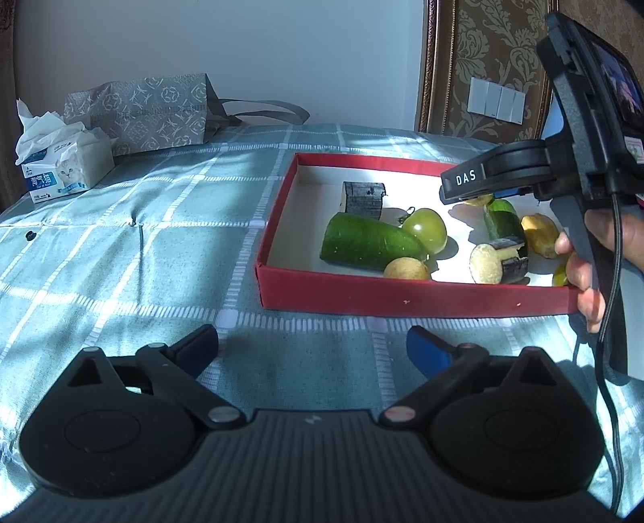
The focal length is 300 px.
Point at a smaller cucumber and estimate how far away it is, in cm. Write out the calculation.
Location: (358, 242)
Edge pixels: (324, 235), (427, 257)
Apparent span = sqrt((427 - 324)^2 + (257 - 235)^2) = 105 px
Physical span: about 6.9 cm
Depth = focal length * physical span / apparent span = 300 * 6.9 / 105 = 19.7 cm
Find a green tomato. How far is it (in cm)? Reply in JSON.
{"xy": [423, 224], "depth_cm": 20.2}
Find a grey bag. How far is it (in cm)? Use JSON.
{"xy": [162, 111], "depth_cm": 39.9}
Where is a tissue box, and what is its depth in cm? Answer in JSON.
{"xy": [70, 166], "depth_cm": 29.6}
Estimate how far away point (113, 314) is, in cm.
16.5
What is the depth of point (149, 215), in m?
0.267
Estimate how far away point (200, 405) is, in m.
0.062
